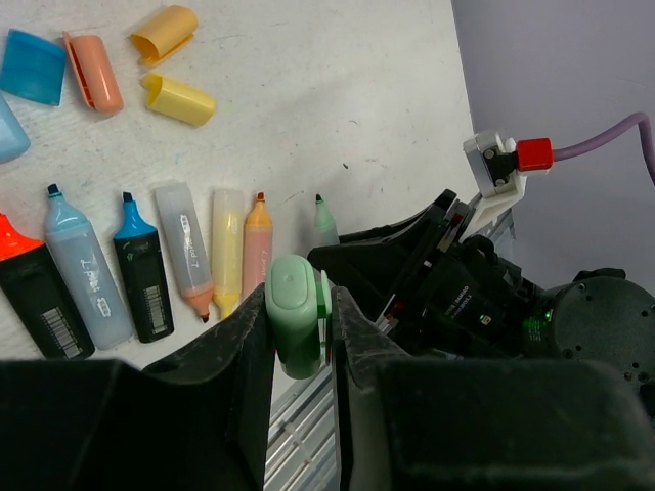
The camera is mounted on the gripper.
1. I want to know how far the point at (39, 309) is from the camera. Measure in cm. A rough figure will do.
Approximately 22 cm.
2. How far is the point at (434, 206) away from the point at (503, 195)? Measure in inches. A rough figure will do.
Around 2 in, point to point.
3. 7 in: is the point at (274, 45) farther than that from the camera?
yep
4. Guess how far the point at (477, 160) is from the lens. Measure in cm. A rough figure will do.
26 cm or so.
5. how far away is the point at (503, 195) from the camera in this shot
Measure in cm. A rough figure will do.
Maybe 26 cm.
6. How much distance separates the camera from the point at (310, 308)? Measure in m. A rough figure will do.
Depth: 0.12 m.
